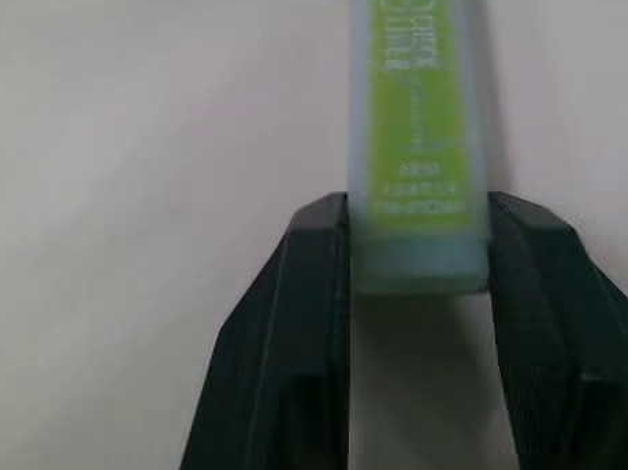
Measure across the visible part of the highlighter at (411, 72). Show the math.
Real size ≈ 2.2 cm
Edge pixels: (350, 76), (470, 70)
Apparent size = √((470 - 350)² + (76 - 70)²) = 120 px
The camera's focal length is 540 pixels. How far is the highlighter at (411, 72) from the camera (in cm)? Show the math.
Depth = focal length · real size / apparent size = 540 · 2.2 / 120 = 9.9 cm
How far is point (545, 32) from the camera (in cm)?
12.0
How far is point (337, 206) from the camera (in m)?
0.09
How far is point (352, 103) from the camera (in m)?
0.10
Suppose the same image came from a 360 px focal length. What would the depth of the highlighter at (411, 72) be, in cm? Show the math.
Depth = focal length · real size / apparent size = 360 · 2.2 / 120 = 6.6 cm
